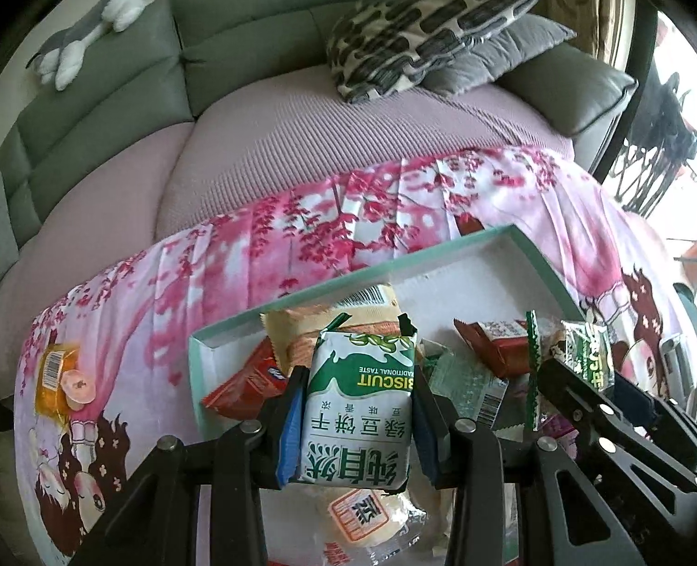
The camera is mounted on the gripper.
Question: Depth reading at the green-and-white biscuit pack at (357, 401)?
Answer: About 95 millimetres

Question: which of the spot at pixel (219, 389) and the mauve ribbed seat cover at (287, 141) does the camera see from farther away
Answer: The mauve ribbed seat cover at (287, 141)

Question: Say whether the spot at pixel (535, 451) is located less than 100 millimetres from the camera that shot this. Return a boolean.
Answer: True

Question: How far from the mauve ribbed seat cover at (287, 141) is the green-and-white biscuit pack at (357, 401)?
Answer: About 381 millimetres

